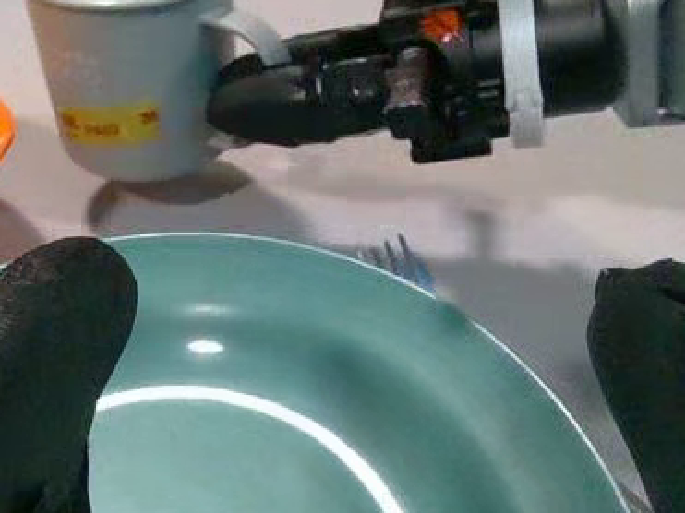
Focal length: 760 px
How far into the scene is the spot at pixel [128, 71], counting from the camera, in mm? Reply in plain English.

From where the picture was taken, the spot at pixel [128, 71] is about 260 millimeters away.

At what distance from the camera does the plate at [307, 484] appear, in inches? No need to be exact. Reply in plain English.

The plate at [307, 484] is at a depth of 8 inches.

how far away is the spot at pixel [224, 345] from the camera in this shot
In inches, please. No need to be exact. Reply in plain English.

The estimated depth of the spot at pixel [224, 345] from the camera is 9 inches.

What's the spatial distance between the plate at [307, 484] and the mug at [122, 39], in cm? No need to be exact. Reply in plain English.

Taking depth into account, the plate at [307, 484] and the mug at [122, 39] are 16 centimeters apart.

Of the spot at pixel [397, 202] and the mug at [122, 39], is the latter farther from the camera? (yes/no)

No.

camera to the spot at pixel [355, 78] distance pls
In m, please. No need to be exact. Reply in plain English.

The range from the camera to the spot at pixel [355, 78] is 0.24 meters.

